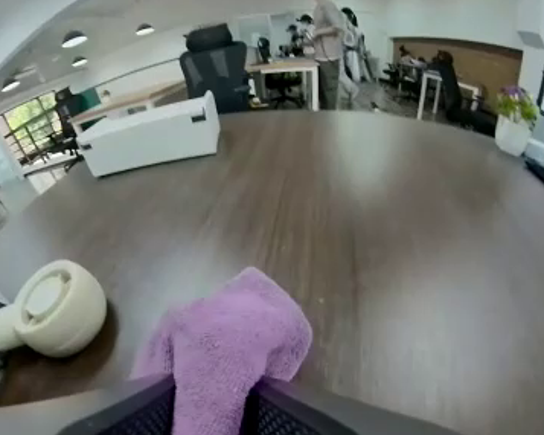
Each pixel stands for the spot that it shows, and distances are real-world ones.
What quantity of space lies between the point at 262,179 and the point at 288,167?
50mm

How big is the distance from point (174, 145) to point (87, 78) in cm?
802.1

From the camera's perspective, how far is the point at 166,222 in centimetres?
25.1

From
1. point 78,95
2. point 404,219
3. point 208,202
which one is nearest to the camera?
point 404,219

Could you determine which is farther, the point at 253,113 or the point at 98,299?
the point at 253,113

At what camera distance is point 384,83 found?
5.677 metres

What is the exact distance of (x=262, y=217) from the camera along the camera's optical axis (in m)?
0.250

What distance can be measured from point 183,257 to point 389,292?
0.182 metres

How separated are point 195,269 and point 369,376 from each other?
0.519 feet

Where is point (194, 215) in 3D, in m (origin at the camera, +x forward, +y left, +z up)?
(0.258, 0.089, 0.004)

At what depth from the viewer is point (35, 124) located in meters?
3.013

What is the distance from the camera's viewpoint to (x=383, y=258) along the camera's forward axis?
20.1 cm

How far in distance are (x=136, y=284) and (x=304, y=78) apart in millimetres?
4364

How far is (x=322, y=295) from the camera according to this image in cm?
17.1

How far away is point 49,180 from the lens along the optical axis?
2589 mm

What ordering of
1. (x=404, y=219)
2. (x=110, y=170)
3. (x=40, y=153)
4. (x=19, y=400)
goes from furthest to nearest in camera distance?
(x=40, y=153), (x=110, y=170), (x=404, y=219), (x=19, y=400)

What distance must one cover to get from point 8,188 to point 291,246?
19.272ft

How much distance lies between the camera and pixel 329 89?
290.3 cm

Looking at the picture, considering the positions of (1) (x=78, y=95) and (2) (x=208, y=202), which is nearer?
(2) (x=208, y=202)

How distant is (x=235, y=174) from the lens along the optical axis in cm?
33.4

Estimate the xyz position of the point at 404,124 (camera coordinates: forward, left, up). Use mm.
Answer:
(533, -317, 225)

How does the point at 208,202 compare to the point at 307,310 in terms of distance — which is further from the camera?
the point at 208,202

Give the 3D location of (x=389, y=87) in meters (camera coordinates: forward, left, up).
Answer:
(5.460, -2.962, 3.225)
